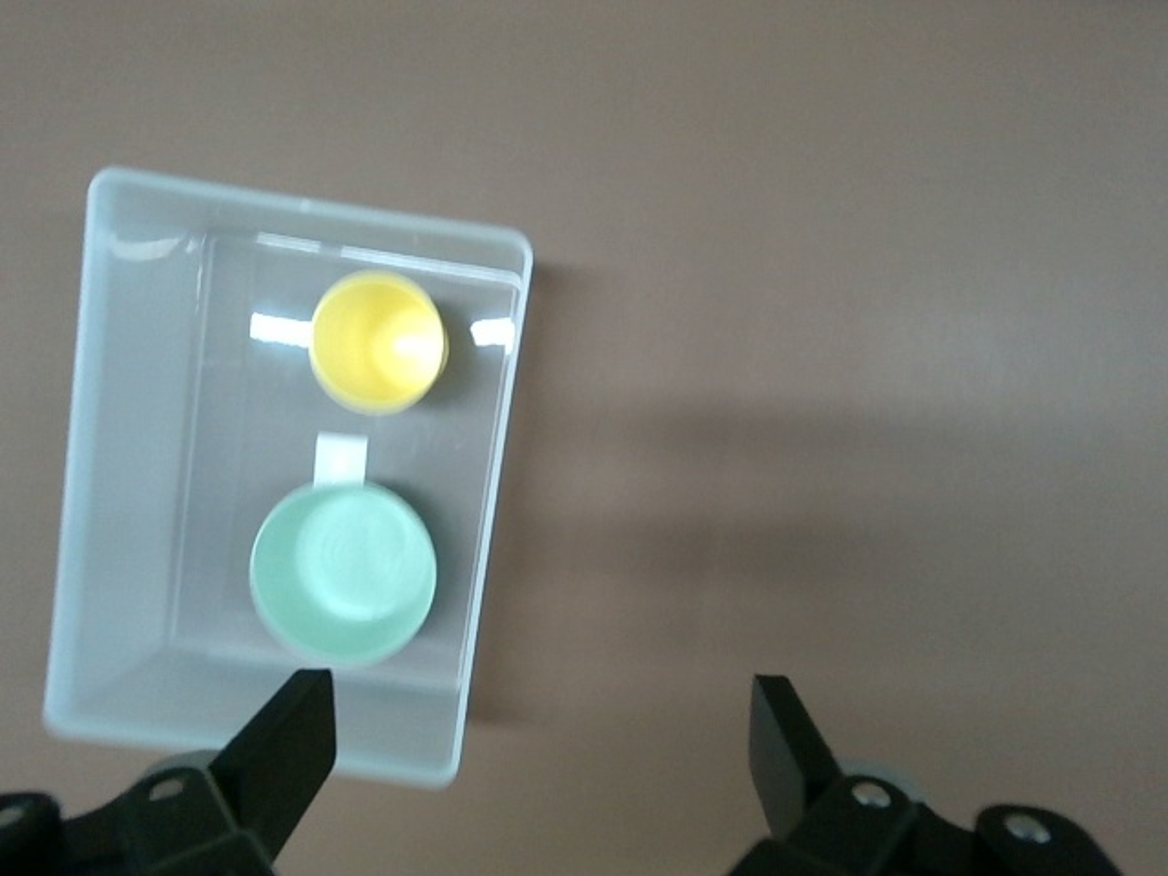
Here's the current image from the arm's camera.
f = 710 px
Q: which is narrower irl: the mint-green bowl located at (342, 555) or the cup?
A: cup
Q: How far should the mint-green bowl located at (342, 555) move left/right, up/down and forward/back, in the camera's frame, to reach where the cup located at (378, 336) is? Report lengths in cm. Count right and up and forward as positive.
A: (+3.7, +15.0, -3.5)
